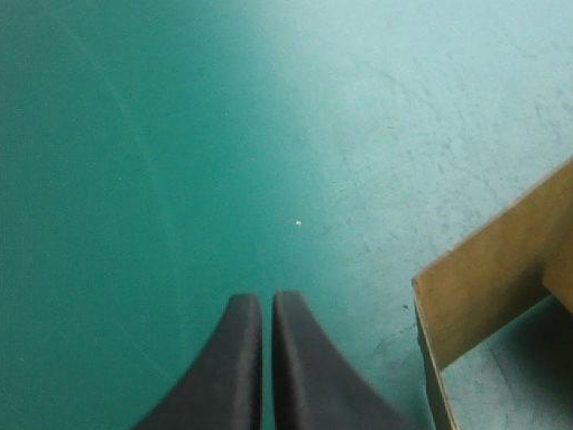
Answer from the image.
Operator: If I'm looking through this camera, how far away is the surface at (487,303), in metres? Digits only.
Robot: 0.324
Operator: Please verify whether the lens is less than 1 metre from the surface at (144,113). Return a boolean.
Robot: true
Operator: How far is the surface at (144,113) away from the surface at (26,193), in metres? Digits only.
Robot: 0.127
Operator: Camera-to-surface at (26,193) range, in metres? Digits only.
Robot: 0.490
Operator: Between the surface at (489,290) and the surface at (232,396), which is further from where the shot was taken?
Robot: surface at (489,290)
